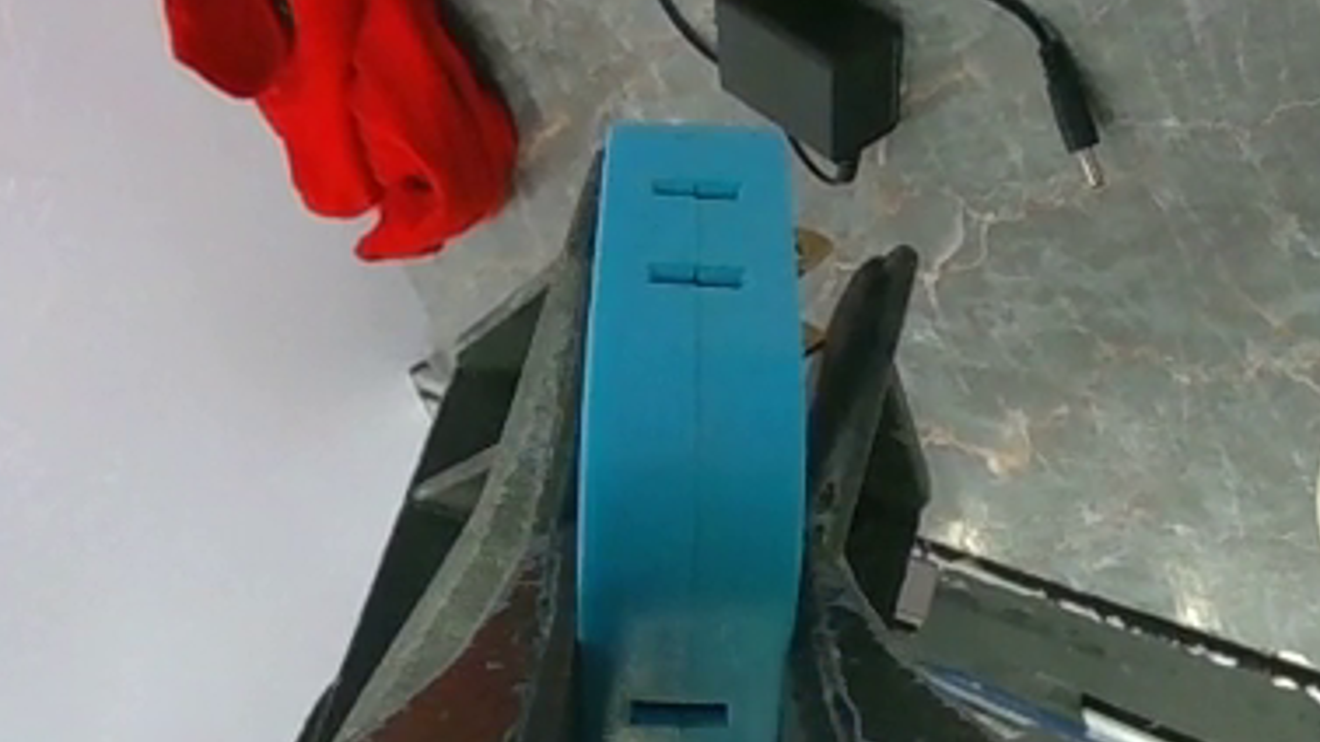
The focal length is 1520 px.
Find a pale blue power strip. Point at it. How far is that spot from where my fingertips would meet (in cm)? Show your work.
Where the fingertips would meet: pixel (690, 567), depth ≈ 15.0 cm
Pale blue power strip: pixel (698, 355), depth ≈ 11.6 cm
Forward = object depth - fingertip depth = 11.6 - 15.0 = -3.4 cm
Right of the fingertips ≈ 0.1 cm
Down from the fingertips ≈ -2.0 cm
Straight-line distance = √(forward² + right² + down²) = √((-3.4)² + 0.1² + (-2.0)²) = 3.9 cm
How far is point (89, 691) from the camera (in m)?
0.89
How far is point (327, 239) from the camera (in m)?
0.93
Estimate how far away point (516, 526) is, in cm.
16.3
